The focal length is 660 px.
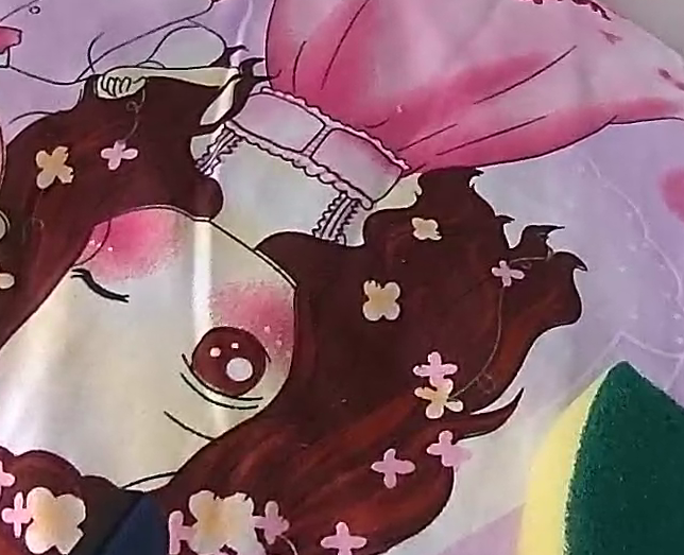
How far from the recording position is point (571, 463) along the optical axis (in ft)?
0.453

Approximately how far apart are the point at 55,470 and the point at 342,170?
0.409 ft

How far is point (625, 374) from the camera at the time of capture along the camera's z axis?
5.86 inches

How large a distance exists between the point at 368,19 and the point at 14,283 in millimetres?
174

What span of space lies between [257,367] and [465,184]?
99mm

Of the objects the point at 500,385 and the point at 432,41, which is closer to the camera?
the point at 500,385

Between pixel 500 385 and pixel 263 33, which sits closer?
pixel 500 385

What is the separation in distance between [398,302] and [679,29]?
0.280 meters

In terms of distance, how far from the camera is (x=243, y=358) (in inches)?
6.52

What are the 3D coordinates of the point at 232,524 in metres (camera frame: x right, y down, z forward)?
(-0.027, 0.056, 0.142)

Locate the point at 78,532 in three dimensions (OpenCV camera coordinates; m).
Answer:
(-0.062, 0.056, 0.133)

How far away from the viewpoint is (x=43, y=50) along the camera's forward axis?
19.7 centimetres

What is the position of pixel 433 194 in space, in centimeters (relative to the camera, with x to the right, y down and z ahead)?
(3.0, -2.7, 21.2)

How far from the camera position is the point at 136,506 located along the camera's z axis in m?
0.101

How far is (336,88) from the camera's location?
0.229m

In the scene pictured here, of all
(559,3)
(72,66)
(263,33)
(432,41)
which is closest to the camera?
(72,66)

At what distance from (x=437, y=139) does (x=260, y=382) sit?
0.113 meters

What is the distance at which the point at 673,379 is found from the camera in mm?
190

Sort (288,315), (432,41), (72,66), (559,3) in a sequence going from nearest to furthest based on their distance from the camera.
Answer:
(288,315)
(72,66)
(432,41)
(559,3)

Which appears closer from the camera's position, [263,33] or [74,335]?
[74,335]

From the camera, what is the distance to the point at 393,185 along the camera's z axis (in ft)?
0.691

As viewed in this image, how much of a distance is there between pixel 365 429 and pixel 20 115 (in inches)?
5.61

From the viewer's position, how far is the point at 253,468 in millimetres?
151
